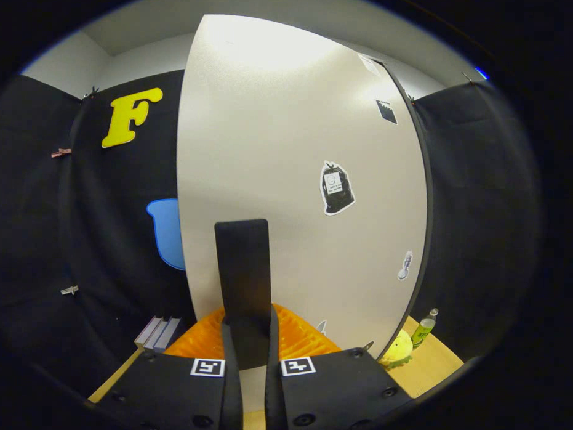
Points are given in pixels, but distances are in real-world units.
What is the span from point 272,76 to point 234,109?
6.2 centimetres

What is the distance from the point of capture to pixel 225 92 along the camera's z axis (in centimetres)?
13.5

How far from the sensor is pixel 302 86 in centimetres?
16.1

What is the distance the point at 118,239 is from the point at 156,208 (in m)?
0.211

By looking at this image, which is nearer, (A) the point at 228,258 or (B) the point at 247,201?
(A) the point at 228,258

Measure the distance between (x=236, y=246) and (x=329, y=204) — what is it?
100 mm

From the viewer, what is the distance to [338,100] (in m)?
0.176

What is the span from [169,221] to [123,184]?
0.250 metres

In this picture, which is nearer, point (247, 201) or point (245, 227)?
point (245, 227)

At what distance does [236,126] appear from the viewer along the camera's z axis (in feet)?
0.466

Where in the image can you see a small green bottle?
(424,328)

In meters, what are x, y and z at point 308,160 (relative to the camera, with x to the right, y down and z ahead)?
(0.020, -0.053, 0.167)

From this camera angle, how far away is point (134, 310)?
1.786ft

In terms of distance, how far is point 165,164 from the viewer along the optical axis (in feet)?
1.919

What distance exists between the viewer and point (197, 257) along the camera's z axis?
5.22 inches

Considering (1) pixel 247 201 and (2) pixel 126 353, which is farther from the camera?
(2) pixel 126 353

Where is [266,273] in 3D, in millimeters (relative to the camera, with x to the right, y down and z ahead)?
(-12, 42, 120)

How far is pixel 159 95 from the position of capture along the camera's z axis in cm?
53.9
